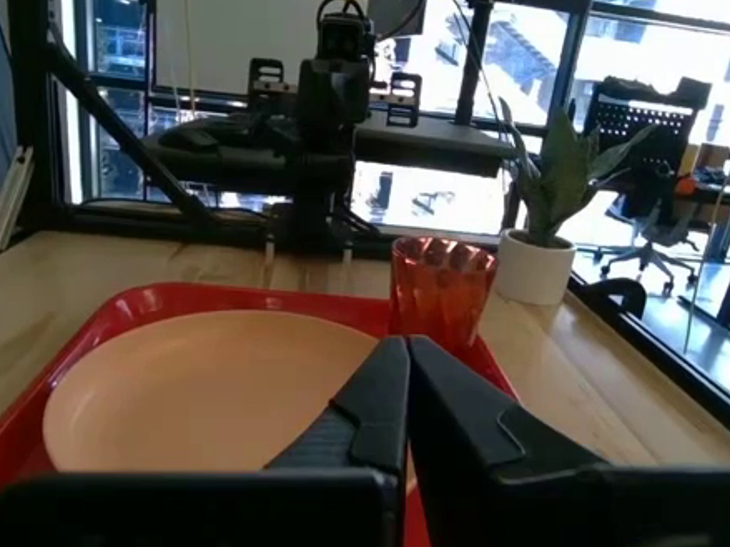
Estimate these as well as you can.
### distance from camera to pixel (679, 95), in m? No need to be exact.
I'd say 2.29 meters.

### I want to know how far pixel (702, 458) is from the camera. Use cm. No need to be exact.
It's 42 centimeters away.

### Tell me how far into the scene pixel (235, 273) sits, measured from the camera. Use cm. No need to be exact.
66 centimeters from the camera.

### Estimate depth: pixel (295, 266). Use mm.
Close to 713 millimeters.

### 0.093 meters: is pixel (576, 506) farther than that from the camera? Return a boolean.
false

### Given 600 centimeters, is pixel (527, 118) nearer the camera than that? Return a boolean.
true

